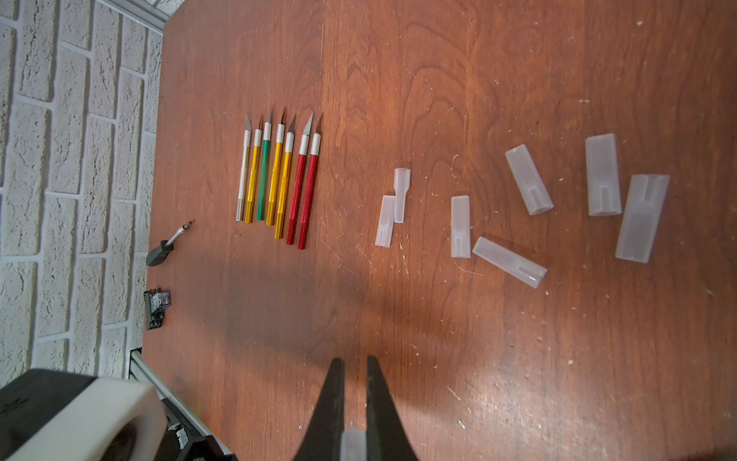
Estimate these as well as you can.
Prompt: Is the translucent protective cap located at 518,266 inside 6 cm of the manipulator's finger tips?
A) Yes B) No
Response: B) No

